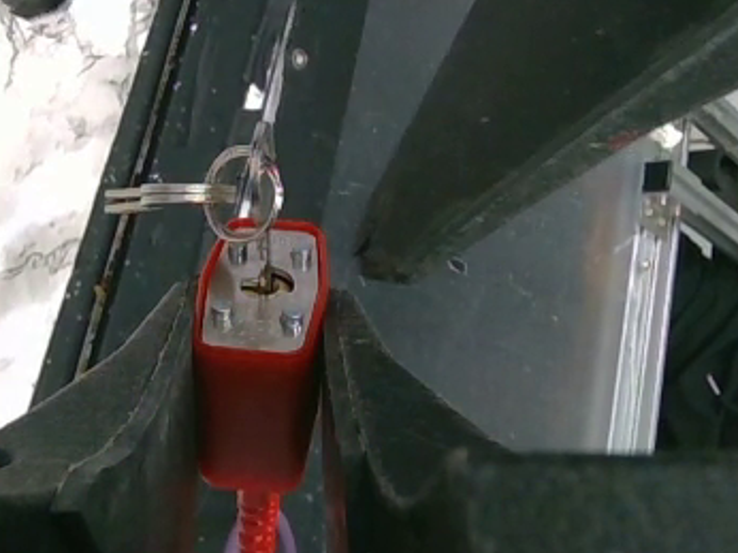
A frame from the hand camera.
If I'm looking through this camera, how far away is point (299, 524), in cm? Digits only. 51.3
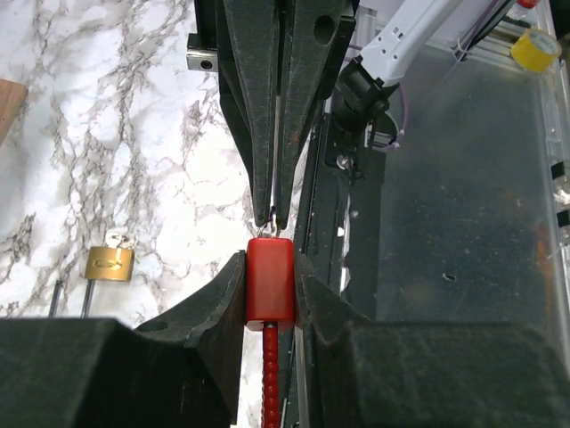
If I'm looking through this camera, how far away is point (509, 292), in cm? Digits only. 61.9
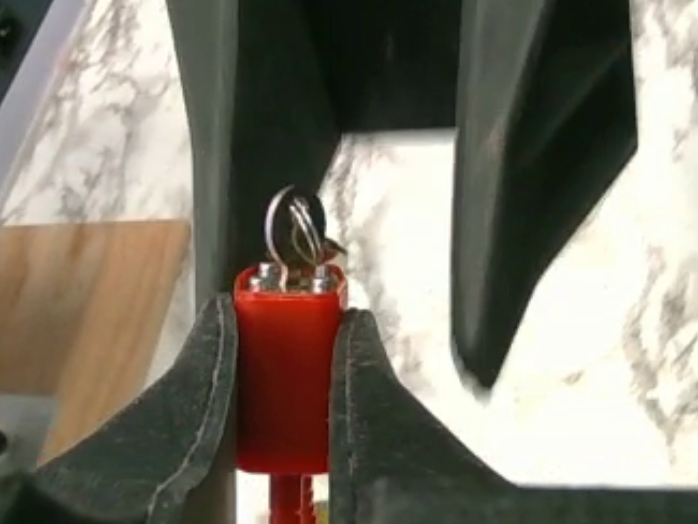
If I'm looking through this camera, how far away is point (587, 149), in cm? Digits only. 16.8
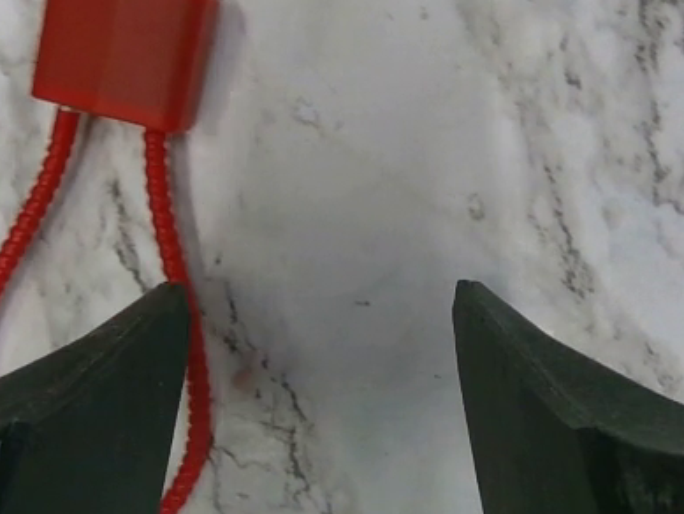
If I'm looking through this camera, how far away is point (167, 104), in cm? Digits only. 14.2
